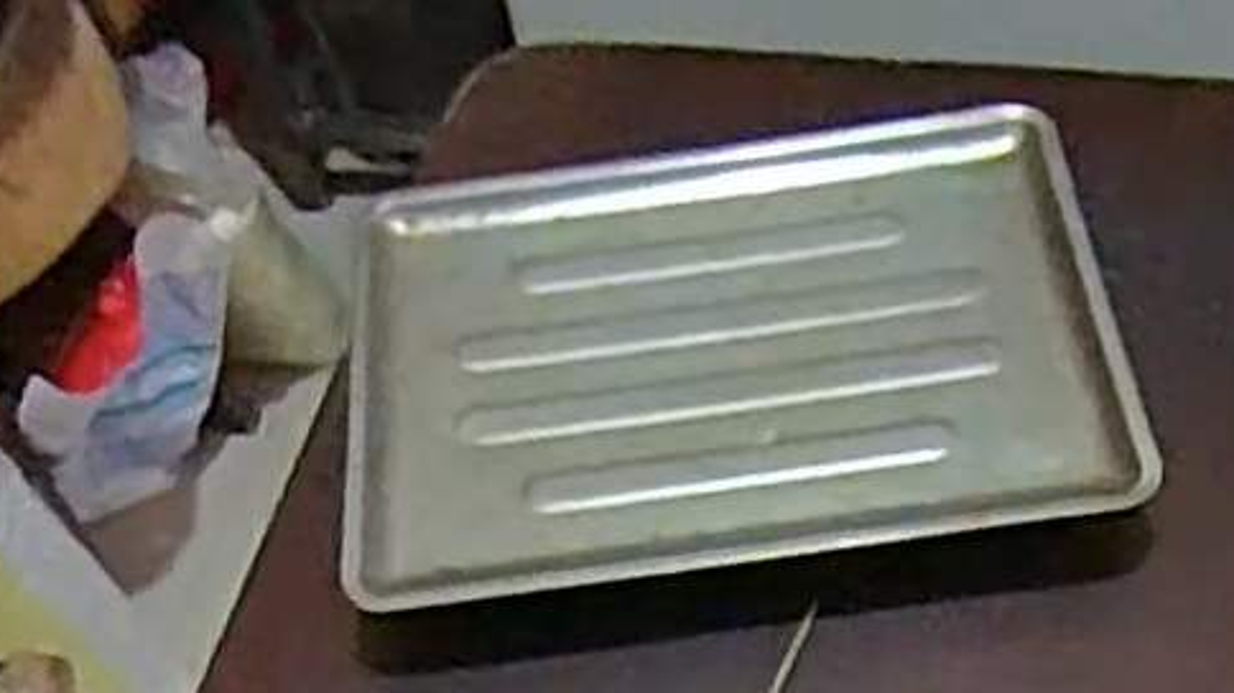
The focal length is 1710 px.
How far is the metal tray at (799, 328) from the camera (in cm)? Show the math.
Opposite edges: (349, 410), (1111, 301)
Real size: about 36.0 cm
Size in pixels = sqrt((1111 - 349)^2 + (410 - 301)^2) = 770 px
Distance = focal length * real size / size in pixels = 1710 * 36.0 / 770 = 79.9 cm
